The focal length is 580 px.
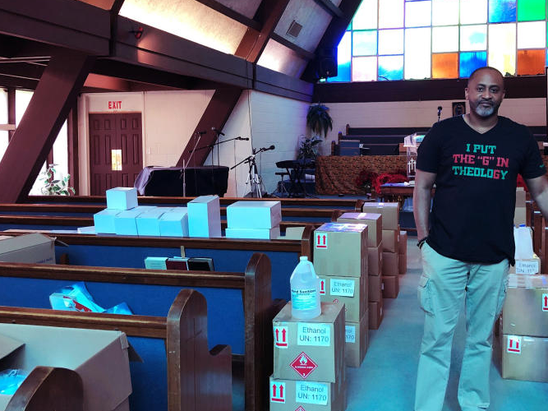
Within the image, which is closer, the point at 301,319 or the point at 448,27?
the point at 301,319

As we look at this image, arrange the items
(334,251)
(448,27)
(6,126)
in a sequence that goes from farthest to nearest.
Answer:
(448,27) → (6,126) → (334,251)

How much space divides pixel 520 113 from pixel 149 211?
37.0 ft

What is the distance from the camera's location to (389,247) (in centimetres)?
434

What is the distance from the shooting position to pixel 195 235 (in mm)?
3212

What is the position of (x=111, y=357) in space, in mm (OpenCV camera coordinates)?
(-396, 372, 1446)

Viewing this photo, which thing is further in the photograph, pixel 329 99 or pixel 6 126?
pixel 329 99

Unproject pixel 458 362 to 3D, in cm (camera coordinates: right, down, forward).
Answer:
(100, 85, 311)

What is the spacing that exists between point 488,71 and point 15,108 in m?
10.0

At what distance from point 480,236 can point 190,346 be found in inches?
44.4

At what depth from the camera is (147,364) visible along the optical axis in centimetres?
183

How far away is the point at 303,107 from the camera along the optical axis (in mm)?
13421

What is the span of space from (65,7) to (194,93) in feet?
17.6

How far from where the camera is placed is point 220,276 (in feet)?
7.61

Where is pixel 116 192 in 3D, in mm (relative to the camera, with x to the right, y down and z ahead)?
(-934, -76, 3505)

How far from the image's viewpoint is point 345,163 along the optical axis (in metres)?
11.3

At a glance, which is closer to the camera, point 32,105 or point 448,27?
point 32,105

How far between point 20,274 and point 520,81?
40.2ft

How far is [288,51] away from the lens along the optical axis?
12.1 meters

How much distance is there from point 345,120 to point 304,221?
944 centimetres

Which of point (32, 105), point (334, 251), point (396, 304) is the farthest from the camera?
point (32, 105)

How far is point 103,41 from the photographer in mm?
6136

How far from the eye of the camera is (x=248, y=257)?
2.93 metres
